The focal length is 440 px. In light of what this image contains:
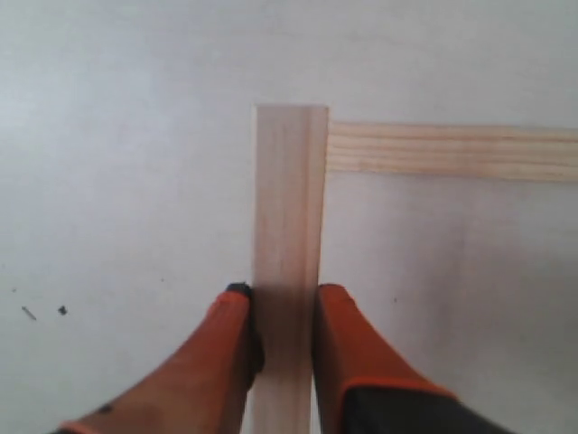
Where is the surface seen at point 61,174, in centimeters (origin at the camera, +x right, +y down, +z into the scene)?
(-9.8, -1.0, 19.6)

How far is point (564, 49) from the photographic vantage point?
0.160 metres

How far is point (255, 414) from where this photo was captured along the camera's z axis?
6.2 centimetres

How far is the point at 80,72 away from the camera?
18.8 cm

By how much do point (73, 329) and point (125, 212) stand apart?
62 mm

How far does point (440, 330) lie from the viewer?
6.99 inches

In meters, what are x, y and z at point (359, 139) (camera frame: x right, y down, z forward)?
(0.027, -0.022, 0.170)

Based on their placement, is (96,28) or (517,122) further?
(96,28)

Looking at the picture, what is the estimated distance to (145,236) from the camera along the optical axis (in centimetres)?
19.3

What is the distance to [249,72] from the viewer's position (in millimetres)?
177

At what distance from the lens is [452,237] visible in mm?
172

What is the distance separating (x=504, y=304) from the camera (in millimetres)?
172

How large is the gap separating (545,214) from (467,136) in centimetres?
4.1

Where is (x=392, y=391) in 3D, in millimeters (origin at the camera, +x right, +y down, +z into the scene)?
(15, 28, 66)

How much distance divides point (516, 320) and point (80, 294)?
183mm

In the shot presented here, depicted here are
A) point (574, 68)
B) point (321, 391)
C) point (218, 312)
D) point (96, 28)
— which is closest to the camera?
point (321, 391)

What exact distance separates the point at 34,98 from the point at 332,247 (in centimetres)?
14.2

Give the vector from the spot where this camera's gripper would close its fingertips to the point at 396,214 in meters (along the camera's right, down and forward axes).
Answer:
(0.043, -0.025, 0.054)

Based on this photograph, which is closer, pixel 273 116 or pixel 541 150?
pixel 273 116

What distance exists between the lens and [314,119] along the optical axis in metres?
0.099

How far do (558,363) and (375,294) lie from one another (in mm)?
73

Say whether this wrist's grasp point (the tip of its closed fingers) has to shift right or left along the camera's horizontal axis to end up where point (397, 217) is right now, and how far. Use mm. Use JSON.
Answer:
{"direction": "right", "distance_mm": 44}

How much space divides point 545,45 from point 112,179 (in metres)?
0.176

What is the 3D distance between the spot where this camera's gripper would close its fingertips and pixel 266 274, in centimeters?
2.0

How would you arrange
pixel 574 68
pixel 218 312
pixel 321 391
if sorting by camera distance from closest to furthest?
1. pixel 321 391
2. pixel 218 312
3. pixel 574 68

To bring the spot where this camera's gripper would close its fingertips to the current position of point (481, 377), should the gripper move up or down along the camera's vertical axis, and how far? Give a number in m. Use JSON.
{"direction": "down", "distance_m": 0.039}
